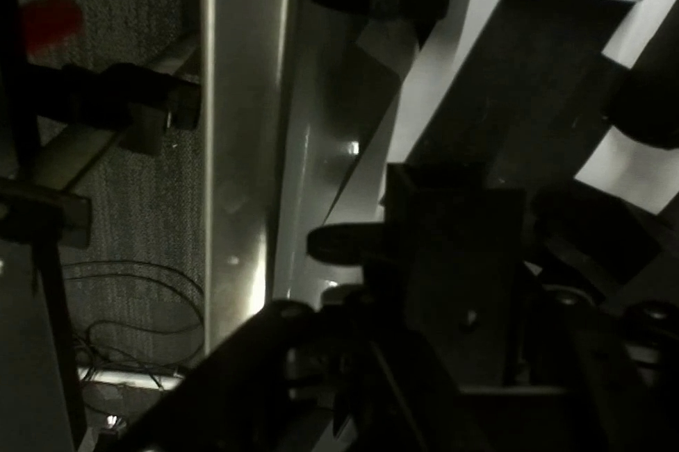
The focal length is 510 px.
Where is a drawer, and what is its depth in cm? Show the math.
Pixel: (249, 146)
Opposite edges: (204, 152), (281, 152)
Span in pixels = 281 - 204 = 77 px
True span ≈ 1.7 cm
Depth = focal length · true span / span in pixels = 510 · 1.7 / 77 = 11.3 cm
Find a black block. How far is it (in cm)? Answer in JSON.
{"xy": [464, 251], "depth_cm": 13.4}
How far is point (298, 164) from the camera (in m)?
0.20
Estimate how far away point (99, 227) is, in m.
1.06
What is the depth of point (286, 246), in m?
0.21
